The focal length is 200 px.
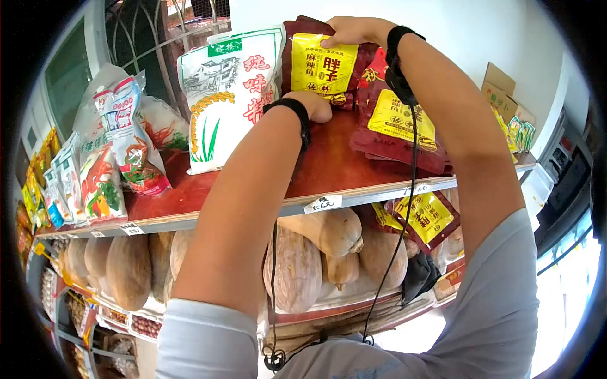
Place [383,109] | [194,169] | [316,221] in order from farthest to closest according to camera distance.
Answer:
[316,221] → [383,109] → [194,169]

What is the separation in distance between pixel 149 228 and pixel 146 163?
0.119 metres

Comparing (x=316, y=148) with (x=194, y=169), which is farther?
(x=316, y=148)

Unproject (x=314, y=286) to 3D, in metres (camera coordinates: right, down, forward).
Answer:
(0.010, 0.219, 0.436)

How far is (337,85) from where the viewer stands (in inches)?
14.43

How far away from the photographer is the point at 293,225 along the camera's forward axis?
1.427 feet

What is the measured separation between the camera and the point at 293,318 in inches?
19.29

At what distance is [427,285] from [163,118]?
78.5cm

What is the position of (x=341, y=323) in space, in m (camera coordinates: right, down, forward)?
(0.130, 0.543, 0.693)

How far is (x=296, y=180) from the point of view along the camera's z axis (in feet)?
0.970

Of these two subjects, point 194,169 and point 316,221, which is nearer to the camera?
point 194,169

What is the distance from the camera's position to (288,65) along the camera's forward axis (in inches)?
13.39

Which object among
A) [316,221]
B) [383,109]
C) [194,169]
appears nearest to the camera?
[194,169]

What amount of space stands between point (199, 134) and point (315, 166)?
199 millimetres

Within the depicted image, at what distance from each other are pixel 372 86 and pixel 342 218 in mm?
318

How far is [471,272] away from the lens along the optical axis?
133 mm

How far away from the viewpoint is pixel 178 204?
26.7 cm

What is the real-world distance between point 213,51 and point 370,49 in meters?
0.294

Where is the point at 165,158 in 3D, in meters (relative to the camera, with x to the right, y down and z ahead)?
(-0.325, -0.085, 0.343)

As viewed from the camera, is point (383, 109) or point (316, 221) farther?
point (316, 221)

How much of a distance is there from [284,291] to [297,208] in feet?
0.770

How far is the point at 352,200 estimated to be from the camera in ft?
1.002

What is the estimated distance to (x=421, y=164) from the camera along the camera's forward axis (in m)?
0.271
